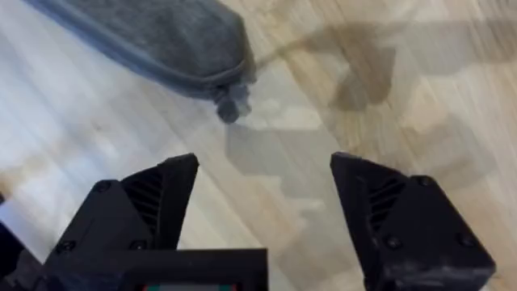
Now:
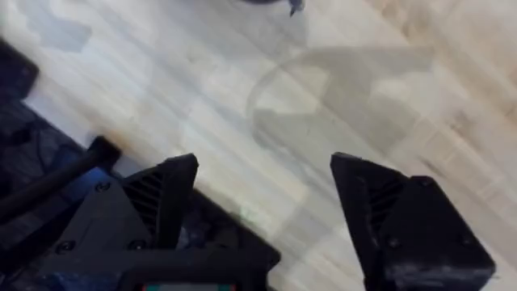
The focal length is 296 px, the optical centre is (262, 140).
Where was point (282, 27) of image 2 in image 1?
[214, 129]
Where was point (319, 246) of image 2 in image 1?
out of view
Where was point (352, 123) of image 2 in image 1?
[277, 260]
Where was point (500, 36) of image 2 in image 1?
[485, 231]
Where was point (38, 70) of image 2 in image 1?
out of view
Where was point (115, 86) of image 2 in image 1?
[2, 126]
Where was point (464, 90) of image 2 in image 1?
hidden
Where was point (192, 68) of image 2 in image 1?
[96, 138]
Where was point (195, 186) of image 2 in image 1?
hidden
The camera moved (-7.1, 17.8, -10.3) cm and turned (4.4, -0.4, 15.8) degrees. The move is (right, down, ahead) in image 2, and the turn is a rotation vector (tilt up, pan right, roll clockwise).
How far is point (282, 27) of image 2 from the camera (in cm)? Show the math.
Same point in image 1: (214, 129)
Lens distortion: small
Without the rotation = (214, 129) rotated by (-4.4, 0.4, -15.8) degrees = (218, 165)
Disparity in y = 165 − 27 = 138 px
Pixels from centre = 165 − 140 = 25 px
Depth = (focal length × move down − pixels from centre × move ahead) ÷ disparity = (296 × 17.8 − 25 × (-10.3)) ÷ 138 = (5268.8 − (-257.5)) ÷ 138 = 5526.3 ÷ 138 = 40.0 cm
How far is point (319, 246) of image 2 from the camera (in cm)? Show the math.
Same point in image 1: out of view, so can't triangulate
Depth ≈ 50.0 cm
